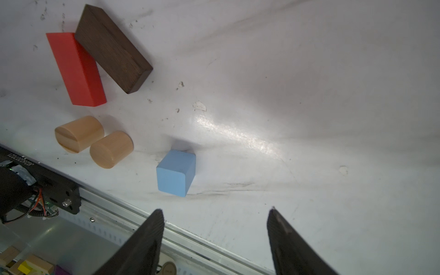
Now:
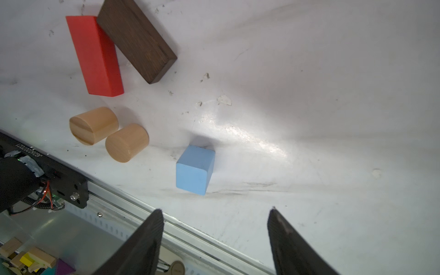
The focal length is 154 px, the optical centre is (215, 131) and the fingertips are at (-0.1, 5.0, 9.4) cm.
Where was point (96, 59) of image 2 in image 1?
[77, 72]
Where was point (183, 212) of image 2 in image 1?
[171, 214]
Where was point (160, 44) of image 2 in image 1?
[134, 57]
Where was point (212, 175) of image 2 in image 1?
[195, 177]
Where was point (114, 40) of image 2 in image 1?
[92, 54]
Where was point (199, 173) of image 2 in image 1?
[178, 176]
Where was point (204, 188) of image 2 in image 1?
[184, 190]
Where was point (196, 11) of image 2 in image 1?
[166, 25]
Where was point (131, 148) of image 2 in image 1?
[114, 155]
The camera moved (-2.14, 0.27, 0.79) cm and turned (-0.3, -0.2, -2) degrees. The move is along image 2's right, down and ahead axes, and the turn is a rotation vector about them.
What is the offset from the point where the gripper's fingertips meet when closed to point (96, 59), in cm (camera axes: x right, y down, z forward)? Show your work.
In image 1: (77, 72)
Lens distortion: small
Without the rotation = (77, 72) rotated by (0.3, 0.2, 2) degrees = (80, 66)
Parallax in x = 80 - 96 = -16 px
Pixels from centre = 80 - 215 = -135 px
Depth = (focal length * move right - pixels from centre * move ahead) / parallax = (154 * (-2.14) - (-135) * 0.79) / (-16) = (-329.56 - (-106.65)) / (-16) = -222.91 / (-16) = 13.9 cm
Right of the camera ~ -10.7 cm
Down from the camera ~ -6.1 cm
Offset = (right, down, depth) - fingertips = (-10.7, -6.1, 13.9) - (-0.1, 5.0, 9.4) = (-10.6, -11.1, 4.5) cm
Between the fingers? no
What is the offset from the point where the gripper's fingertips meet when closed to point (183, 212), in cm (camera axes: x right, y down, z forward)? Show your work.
In image 1: (171, 214)
Lens distortion: small
Without the rotation = (171, 214) rotated by (0.3, 0.2, 2) degrees = (169, 211)
Parallax in x = 169 - 183 = -14 px
Pixels from centre = 169 - 215 = -46 px
Depth = (focal length * move right - pixels from centre * move ahead) / parallax = (154 * (-2.14) - (-46) * 0.79) / (-14) = (-329.56 - (-36.34)) / (-14) = -293.22 / (-14) = 20.9 cm
Right of the camera ~ -4.3 cm
Down from the camera ~ 10.4 cm
Offset = (right, down, depth) - fingertips = (-4.3, 10.4, 20.9) - (-0.1, 5.0, 9.4) = (-4.2, 5.4, 11.5) cm
Between the fingers? no
